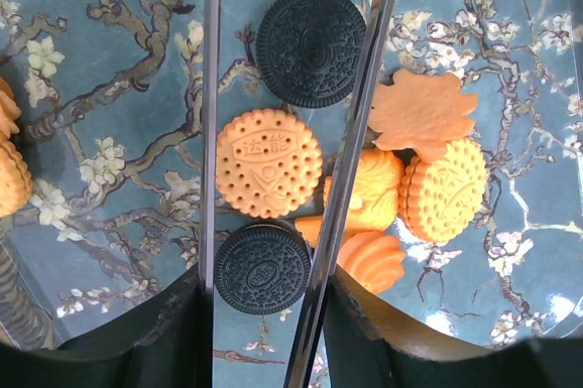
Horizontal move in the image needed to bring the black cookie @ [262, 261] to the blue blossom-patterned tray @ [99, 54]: left.
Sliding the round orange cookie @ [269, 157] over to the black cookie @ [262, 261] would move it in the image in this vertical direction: down.
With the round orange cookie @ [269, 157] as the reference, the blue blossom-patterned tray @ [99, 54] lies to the left in the picture.
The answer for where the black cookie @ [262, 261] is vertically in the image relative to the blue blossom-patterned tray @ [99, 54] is down.
